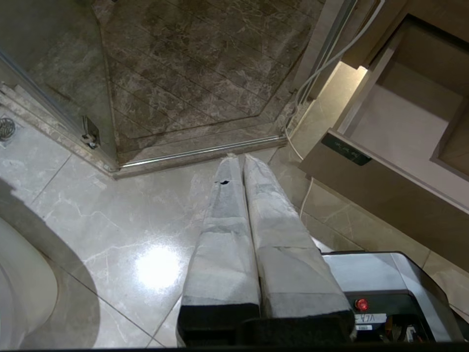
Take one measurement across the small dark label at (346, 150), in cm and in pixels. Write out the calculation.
Physical span ≈ 10.0 cm
Edge pixels: (323, 137), (367, 162)
Span in pixels = sqrt((367 - 323)^2 + (162 - 137)^2) = 51 px
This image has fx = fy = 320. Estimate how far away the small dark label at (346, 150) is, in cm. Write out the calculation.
Distance from the camera = focal length * physical span / span in pixels = 320 * 10.0 / 51 = 62.7 cm
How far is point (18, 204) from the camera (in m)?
1.076
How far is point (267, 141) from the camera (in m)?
1.083
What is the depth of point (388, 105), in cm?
86.6
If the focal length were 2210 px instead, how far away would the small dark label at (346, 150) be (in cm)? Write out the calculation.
Distance from the camera = focal length * physical span / span in pixels = 2210 * 10.0 / 51 = 433.3 cm
